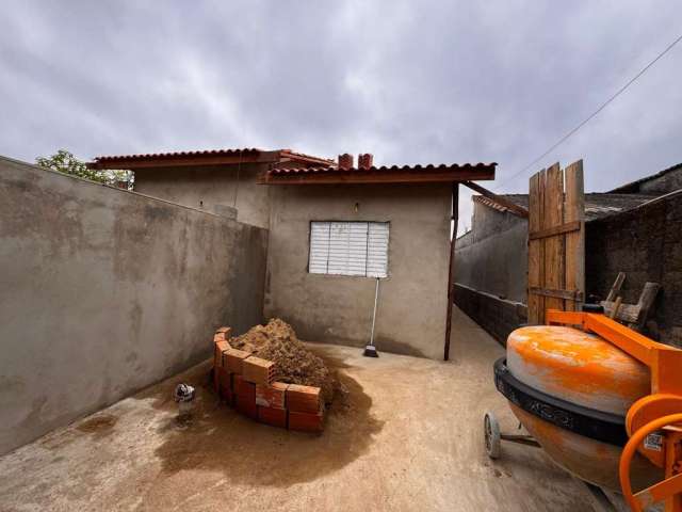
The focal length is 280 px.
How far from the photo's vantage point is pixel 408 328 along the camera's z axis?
18.2ft

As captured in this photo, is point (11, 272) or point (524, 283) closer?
point (11, 272)

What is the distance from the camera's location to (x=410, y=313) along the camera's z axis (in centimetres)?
557

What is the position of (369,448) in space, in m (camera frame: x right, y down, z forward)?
(0.27, 1.83, 2.63)

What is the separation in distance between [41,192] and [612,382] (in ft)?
15.1

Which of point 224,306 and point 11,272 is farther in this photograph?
point 224,306

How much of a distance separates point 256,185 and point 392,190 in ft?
11.1

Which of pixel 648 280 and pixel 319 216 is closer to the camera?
pixel 648 280

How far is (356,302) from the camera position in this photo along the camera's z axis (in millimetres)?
5883

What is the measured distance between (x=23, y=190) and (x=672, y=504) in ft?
15.7

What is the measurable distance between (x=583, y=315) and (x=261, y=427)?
3080mm

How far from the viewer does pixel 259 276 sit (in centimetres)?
618

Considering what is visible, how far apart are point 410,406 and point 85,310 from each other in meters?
3.83

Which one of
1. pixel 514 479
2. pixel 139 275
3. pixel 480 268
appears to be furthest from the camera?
pixel 480 268

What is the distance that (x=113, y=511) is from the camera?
185 centimetres

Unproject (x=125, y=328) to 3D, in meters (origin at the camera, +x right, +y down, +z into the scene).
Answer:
(-2.60, 0.87, 3.33)

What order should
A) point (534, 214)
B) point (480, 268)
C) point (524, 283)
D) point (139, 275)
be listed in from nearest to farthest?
point (139, 275), point (534, 214), point (524, 283), point (480, 268)

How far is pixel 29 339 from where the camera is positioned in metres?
2.48

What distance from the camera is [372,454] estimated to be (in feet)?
8.34

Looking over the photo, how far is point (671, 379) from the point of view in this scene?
4.44ft

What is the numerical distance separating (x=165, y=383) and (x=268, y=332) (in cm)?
158

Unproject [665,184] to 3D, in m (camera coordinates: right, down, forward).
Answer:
(11.49, -2.55, 9.80)

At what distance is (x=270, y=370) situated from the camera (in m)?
2.86
